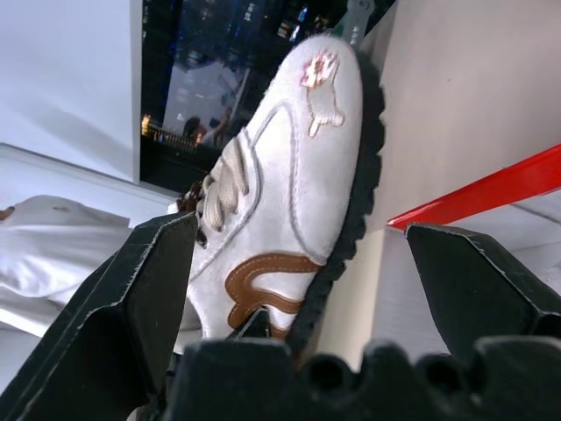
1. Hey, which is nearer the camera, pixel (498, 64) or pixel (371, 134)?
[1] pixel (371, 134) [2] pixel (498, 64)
[1] pixel (371, 134)
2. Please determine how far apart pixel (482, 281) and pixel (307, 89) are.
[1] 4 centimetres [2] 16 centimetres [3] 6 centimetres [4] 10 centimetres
[4] 10 centimetres
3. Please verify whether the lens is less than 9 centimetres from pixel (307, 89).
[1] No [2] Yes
[1] No
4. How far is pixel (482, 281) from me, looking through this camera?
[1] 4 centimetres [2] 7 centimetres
[2] 7 centimetres
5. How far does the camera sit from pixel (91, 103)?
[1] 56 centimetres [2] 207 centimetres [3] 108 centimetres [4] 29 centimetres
[3] 108 centimetres
